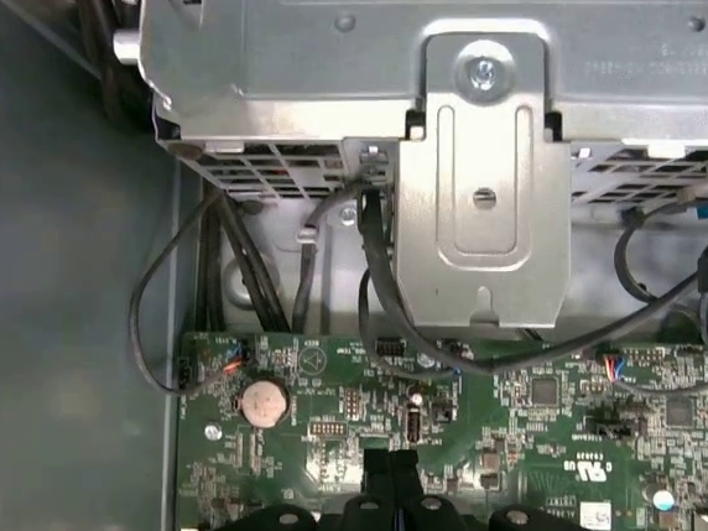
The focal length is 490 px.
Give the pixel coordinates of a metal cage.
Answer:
(483, 222)

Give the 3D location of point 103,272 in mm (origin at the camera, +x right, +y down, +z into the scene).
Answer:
(-84, 2, 163)

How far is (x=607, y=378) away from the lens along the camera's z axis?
21.1 centimetres

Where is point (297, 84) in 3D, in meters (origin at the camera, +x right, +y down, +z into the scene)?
(-0.016, -0.053, 0.144)

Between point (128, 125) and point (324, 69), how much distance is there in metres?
0.074

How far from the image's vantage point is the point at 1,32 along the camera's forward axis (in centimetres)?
11.7

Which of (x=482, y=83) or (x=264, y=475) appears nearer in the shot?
(x=482, y=83)

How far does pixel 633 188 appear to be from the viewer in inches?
7.64

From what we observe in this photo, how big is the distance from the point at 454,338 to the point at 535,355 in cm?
3.4

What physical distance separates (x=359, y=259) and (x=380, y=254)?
0.281 feet

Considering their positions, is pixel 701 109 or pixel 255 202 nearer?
pixel 701 109

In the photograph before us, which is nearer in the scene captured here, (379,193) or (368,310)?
(379,193)

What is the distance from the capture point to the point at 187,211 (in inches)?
8.72

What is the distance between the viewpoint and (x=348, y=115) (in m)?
0.144

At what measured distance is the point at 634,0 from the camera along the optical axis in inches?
5.51

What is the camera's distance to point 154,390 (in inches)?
7.94

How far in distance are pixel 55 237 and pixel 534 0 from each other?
15.2 centimetres

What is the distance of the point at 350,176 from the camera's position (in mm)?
184
